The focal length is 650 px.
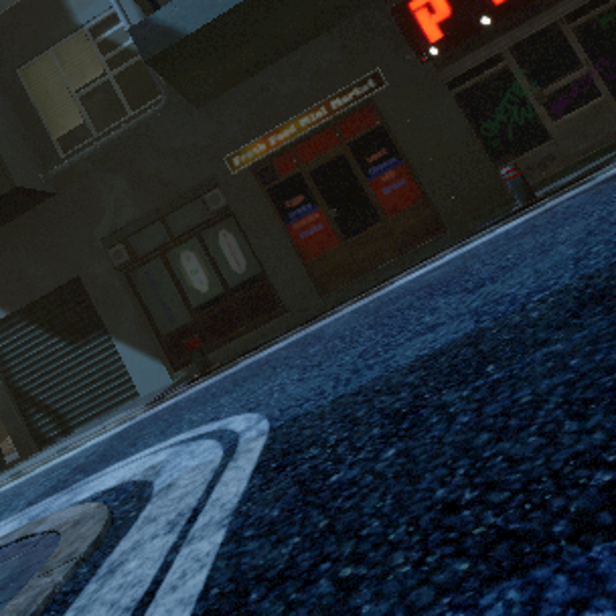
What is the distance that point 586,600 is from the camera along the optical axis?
3.69 ft

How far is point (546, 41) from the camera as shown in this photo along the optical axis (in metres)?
10.9

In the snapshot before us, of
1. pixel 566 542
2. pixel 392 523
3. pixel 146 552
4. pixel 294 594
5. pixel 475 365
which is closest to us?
pixel 566 542

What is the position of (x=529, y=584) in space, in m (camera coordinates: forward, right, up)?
(1.23, 0.37, -0.47)

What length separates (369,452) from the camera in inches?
92.5

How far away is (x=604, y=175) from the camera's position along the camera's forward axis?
7.88 meters

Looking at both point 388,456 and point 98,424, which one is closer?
point 388,456

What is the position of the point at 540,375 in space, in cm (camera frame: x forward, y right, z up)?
(225, 73, -21)

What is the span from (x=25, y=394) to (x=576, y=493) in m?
11.9

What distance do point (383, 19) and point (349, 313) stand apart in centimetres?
585

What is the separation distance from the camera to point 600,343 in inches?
89.1

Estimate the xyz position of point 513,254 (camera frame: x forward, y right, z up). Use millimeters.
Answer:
(5346, 1583, 452)

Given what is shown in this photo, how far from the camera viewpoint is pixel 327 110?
35.4 feet

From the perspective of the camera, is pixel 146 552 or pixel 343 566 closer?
pixel 343 566

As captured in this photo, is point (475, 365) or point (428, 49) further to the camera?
point (428, 49)

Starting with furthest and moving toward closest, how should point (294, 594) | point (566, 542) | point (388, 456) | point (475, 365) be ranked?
point (475, 365) > point (388, 456) > point (294, 594) > point (566, 542)

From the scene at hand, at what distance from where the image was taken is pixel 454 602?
1.28 meters

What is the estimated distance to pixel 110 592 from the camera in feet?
7.46

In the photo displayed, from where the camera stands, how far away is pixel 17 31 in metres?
11.0

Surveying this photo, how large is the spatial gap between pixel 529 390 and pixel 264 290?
9564 millimetres

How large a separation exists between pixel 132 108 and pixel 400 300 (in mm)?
7330

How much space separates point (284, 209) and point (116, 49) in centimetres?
426

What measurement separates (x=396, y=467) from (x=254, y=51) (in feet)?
29.5
